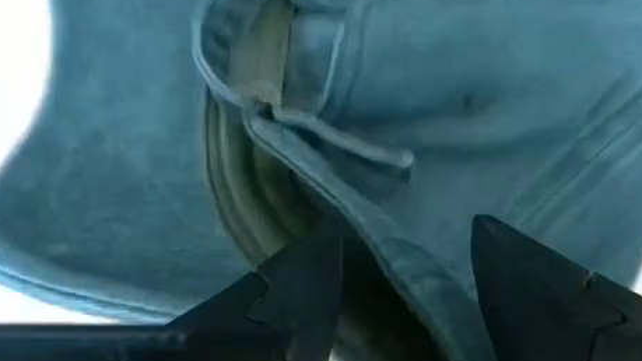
Input: how far sideways is the hat from the tool tip
Measure in cm.
Output: Left: 0.9 cm.
Input: Along the tool's pointing axis, how far past the tip is the hat? Measure in cm.
Output: Approximately 5.5 cm.
Input: up or down in the cam view to aim at the hat
Output: Up.
